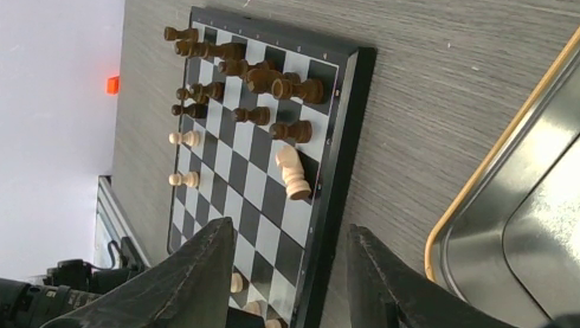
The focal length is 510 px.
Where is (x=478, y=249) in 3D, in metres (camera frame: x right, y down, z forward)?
(0.086, 0.039, 0.231)

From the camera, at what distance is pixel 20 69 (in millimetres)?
835

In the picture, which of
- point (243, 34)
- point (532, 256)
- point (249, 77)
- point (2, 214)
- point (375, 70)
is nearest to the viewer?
point (532, 256)

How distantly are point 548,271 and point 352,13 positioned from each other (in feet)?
0.66

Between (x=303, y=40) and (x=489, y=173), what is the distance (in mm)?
200

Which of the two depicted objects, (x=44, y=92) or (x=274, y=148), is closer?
(x=274, y=148)

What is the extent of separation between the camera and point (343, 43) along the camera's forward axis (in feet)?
1.08

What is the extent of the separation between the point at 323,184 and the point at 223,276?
0.22m

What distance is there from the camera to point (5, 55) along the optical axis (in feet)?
2.67

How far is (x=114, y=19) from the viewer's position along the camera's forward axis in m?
0.88

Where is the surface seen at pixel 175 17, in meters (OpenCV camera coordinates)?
(-0.135, -0.175, 0.614)

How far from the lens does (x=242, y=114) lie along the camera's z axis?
1.285ft

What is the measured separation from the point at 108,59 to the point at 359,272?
881 mm

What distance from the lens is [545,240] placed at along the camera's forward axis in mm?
221

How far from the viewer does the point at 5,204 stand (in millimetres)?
905

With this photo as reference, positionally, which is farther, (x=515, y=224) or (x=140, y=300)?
(x=515, y=224)

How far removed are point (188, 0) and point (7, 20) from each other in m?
0.39

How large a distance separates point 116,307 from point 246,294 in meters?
0.36

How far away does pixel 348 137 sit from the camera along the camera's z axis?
32.8 centimetres

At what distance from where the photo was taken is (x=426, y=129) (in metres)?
0.28

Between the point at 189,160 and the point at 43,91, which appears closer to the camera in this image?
the point at 189,160

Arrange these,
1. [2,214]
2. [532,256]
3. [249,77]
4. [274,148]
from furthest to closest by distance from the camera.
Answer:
[2,214], [274,148], [249,77], [532,256]

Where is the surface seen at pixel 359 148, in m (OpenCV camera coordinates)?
(0.045, -0.010, 0.332)
